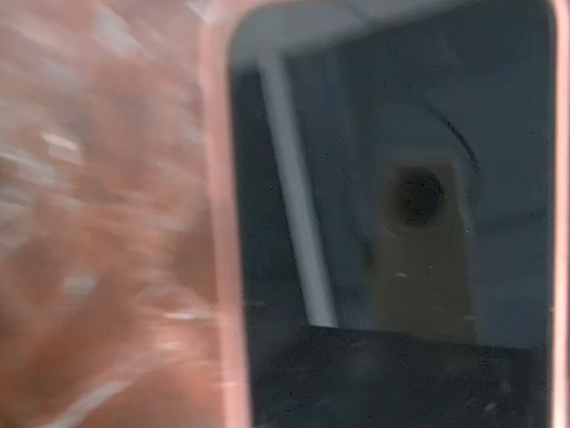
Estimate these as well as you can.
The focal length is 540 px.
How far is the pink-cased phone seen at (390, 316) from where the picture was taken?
12.4 centimetres
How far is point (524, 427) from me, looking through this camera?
11.7 centimetres
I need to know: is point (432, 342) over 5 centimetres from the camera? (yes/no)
Yes
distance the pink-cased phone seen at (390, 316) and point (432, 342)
1.1 centimetres
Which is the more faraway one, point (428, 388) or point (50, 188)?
Point (50, 188)
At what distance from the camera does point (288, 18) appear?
13.0 centimetres
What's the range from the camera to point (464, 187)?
11.9 centimetres
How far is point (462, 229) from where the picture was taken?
11.9 centimetres
